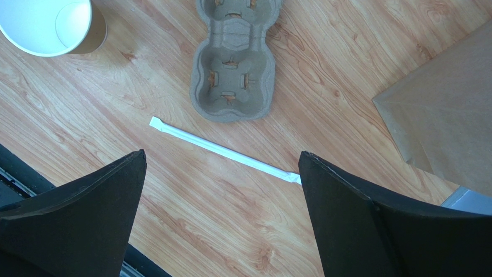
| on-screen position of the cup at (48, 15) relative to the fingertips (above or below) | above |
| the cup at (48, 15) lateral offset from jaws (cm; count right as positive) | -19.1 |
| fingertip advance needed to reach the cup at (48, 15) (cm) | 19.5 |
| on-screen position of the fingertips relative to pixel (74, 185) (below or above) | above |
